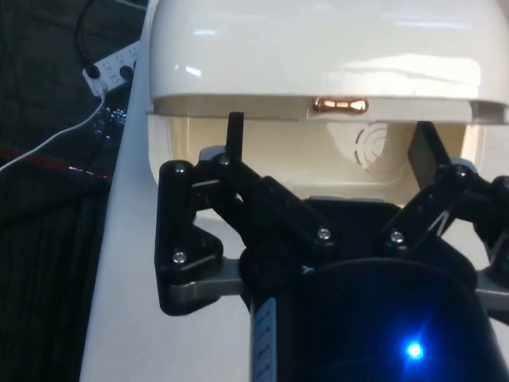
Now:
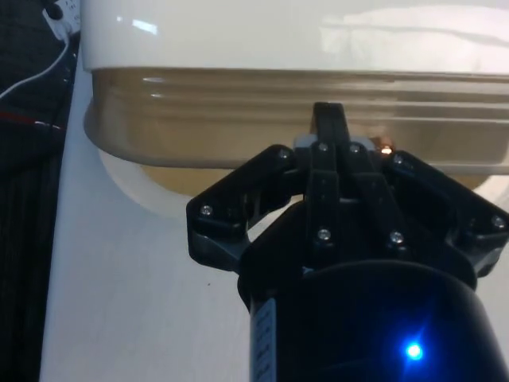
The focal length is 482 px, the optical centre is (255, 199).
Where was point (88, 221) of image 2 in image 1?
[130, 233]
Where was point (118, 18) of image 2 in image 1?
[176, 66]
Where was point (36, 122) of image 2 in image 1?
[70, 168]
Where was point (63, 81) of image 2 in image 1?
[97, 132]
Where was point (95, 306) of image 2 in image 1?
[132, 307]
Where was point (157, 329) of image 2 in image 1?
[183, 327]
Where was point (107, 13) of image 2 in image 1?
[169, 61]
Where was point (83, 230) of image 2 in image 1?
[125, 240]
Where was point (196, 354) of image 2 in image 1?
[216, 351]
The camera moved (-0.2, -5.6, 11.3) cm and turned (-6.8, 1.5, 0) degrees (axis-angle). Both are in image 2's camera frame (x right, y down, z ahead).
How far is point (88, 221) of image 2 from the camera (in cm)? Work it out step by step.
In image 1: (130, 233)
Lens distortion: small
With the camera's turn undone = (130, 233) rotated by (6.8, -1.5, 0) degrees = (117, 176)
Disparity in y = 176 - 221 = -45 px
Pixels from centre = 176 - 199 = -23 px
Depth = (focal length * move down - pixels from centre * move ahead) / disparity = (482 * (-5.6) - (-23) * 11.3) / (-45) = (-2699.2 - (-259.9)) / (-45) = -2439.3 / (-45) = 54.2 cm
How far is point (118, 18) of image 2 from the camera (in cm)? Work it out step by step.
In image 1: (176, 66)
Lens distortion: small
With the camera's turn undone = (176, 66) rotated by (6.8, -1.5, 0) degrees = (159, 1)
Disparity in x = 159 - 118 = 41 px
Pixels from centre = 159 - 255 = -96 px
Depth = (focal length * move right - pixels from centre * move ahead) / disparity = (482 * (-0.2) - (-96) * 11.3) / 41 = (-96.4 - (-1084.8)) / 41 = 988.4 / 41 = 24.1 cm
